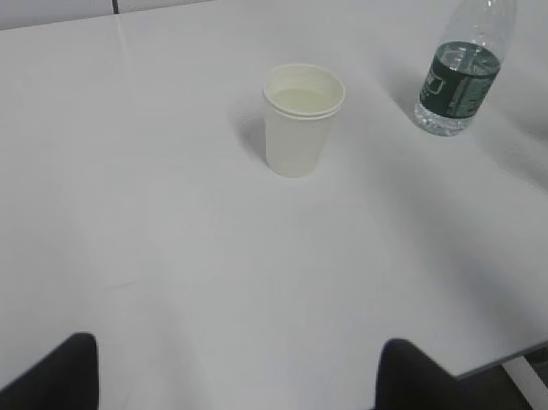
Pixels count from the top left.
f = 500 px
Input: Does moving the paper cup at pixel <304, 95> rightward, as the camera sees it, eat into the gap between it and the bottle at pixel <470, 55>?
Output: Yes.
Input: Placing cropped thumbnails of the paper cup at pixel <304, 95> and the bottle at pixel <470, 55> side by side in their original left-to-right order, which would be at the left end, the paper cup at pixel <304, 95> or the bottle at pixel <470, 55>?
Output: The paper cup.
